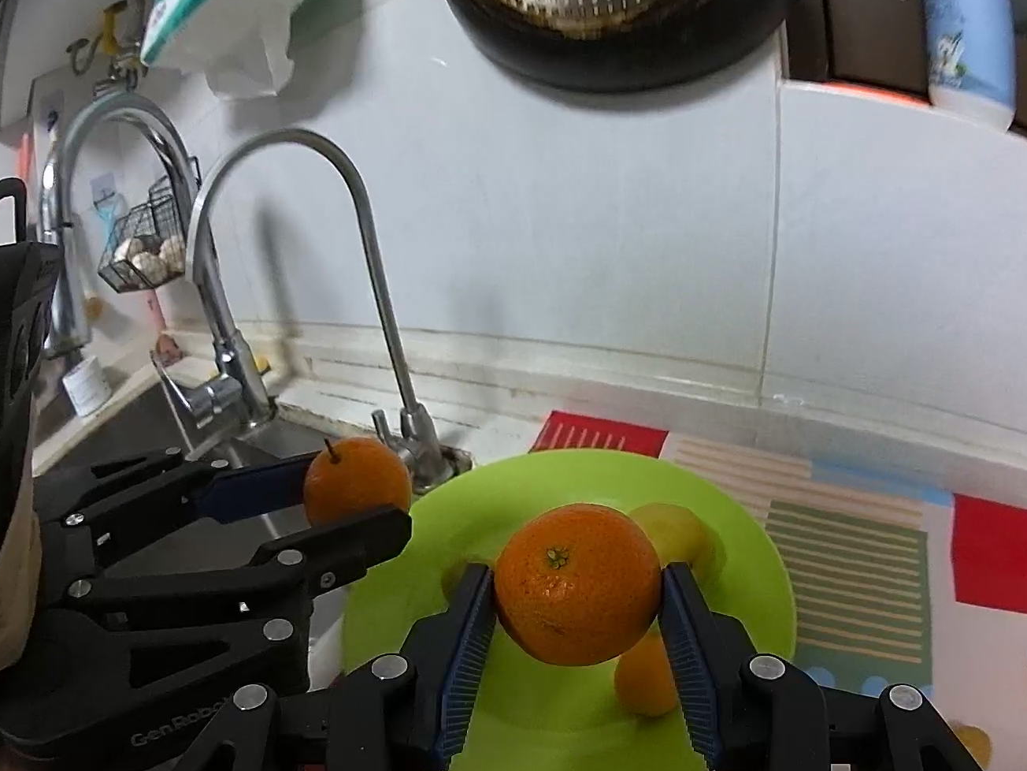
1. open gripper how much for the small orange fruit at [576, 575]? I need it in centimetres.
Maybe 3.9 centimetres.
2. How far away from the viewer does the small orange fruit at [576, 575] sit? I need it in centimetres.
About 10.4 centimetres.
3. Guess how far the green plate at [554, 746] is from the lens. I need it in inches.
The green plate at [554, 746] sits about 6.6 inches away.
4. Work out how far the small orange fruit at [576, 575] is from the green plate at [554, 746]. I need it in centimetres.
Best guess: 11.4 centimetres.
